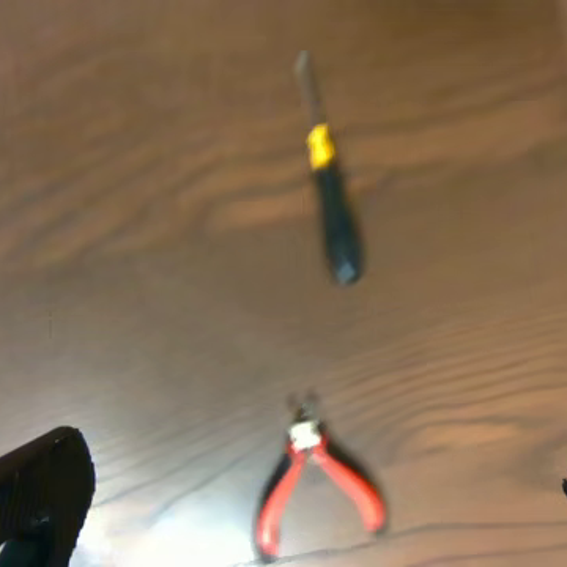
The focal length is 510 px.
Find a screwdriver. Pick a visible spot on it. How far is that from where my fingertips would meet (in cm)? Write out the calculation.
Where the fingertips would meet: at (320, 468), depth ~ 9.5 cm
Screwdriver: at (342, 238), depth ~ 32.3 cm
Forward = object depth - fingertip depth = 32.3 - 9.5 = 22.8 cm
Right of the fingertips ~ 1.4 cm
Down from the fingertips ~ -6.2 cm
Straight-line distance = sqrt(forward**2 + right**2 + down**2) = sqrt(22.8**2 + 1.4**2 + (-6.2)**2) = 23.7 cm
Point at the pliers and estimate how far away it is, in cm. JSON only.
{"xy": [311, 446], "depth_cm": 33.7}
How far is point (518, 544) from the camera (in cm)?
36.3
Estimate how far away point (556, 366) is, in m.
0.36
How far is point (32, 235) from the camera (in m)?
0.32
